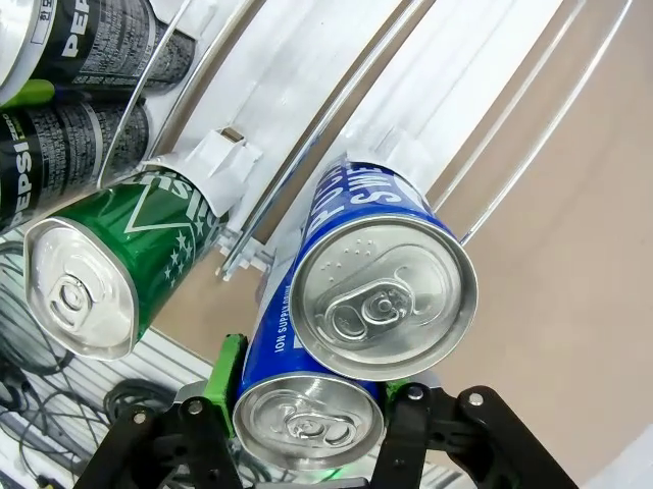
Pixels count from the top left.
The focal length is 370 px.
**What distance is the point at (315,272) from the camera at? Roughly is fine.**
9 centimeters

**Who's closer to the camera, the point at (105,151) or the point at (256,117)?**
the point at (105,151)

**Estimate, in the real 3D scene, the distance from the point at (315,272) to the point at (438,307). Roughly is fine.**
3 centimeters

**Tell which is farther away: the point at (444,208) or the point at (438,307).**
the point at (444,208)

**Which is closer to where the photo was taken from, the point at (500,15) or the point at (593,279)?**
the point at (500,15)

